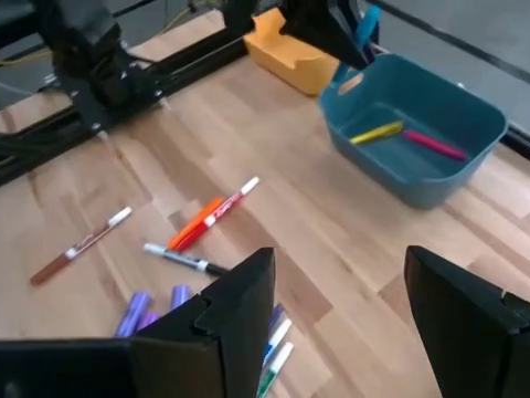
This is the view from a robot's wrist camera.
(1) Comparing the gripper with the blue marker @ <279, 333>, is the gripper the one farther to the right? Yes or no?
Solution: Yes.
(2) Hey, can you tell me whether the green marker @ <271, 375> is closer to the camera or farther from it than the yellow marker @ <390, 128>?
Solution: closer
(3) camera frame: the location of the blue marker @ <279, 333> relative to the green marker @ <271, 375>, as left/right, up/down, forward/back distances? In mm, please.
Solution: right by 7, up by 34 and forward by 20
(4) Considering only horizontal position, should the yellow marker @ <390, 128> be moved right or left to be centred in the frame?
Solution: left
